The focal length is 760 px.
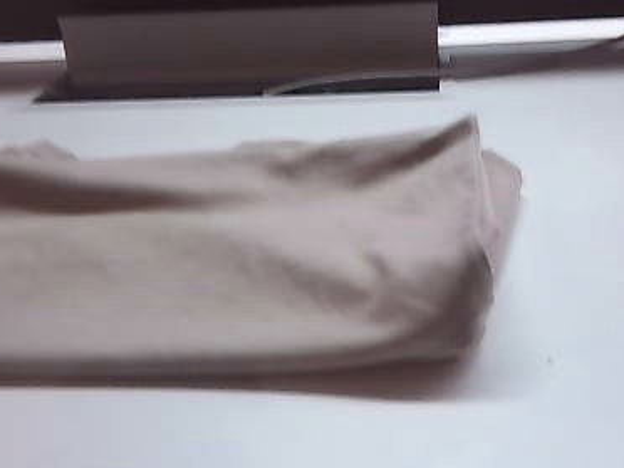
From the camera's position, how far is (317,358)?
34.4cm

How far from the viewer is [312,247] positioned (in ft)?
1.317

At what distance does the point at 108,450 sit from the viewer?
1.055 ft

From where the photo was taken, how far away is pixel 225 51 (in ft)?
2.495

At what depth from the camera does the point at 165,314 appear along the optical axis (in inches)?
15.71

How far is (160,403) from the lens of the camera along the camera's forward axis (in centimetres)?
34.4

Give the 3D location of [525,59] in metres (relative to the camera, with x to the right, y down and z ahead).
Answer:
(0.207, -0.169, 0.733)

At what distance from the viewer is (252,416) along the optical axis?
1.080ft

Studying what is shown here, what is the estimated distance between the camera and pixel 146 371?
1.191ft

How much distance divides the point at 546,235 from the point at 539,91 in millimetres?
256

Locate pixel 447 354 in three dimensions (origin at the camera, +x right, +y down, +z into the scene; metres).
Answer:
(0.060, 0.054, 0.335)

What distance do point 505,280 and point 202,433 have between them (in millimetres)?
177

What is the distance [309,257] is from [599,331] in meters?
0.148

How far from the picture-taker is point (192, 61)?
0.770 m

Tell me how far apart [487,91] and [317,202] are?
0.873 ft

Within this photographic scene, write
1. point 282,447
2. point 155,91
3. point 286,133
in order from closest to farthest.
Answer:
1. point 282,447
2. point 286,133
3. point 155,91

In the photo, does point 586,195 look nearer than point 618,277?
No

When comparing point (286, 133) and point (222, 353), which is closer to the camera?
point (222, 353)

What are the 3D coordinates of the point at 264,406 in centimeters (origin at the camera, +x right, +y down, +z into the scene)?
(-2.1, 7.5, 33.4)

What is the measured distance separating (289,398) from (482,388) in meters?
0.085

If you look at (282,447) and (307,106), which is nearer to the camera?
(282,447)

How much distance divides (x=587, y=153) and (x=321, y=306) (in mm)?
268

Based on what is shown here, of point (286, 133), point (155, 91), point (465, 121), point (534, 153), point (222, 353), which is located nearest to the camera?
point (222, 353)
